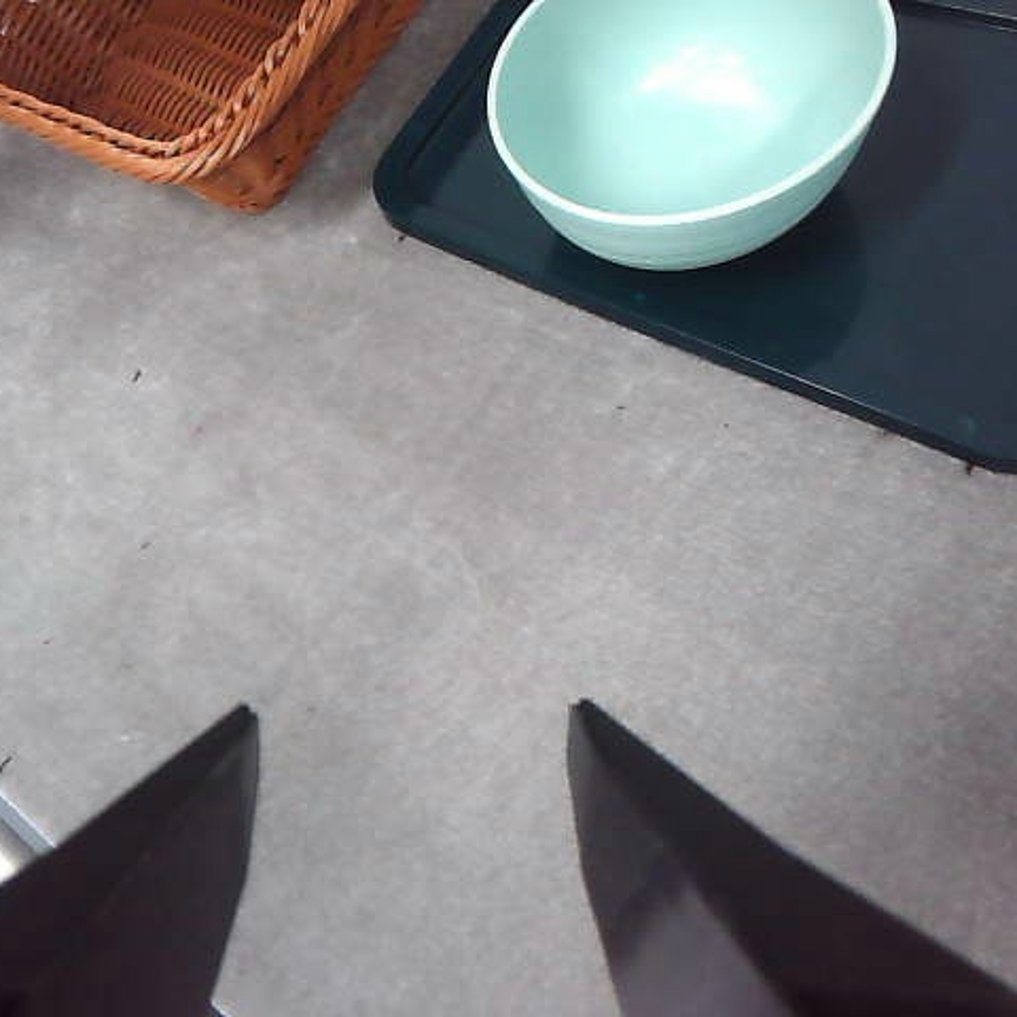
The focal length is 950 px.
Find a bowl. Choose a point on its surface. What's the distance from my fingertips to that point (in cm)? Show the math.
Where the fingertips would meet: pixel (416, 734), depth ≈ 12.3 cm
Bowl: pixel (689, 128), depth ≈ 34.7 cm
Forward = object depth - fingertip depth = 34.7 - 12.3 = 22.4 cm
Right of the fingertips ≈ 10.0 cm
Down from the fingertips ≈ -16.6 cm
Distance = √(forward² + right² + down²) = √(22.4² + 10.0² + (-16.6)²) = 29.6 cm
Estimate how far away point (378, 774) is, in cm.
29.7
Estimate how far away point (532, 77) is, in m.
0.324
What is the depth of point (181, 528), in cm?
35.6
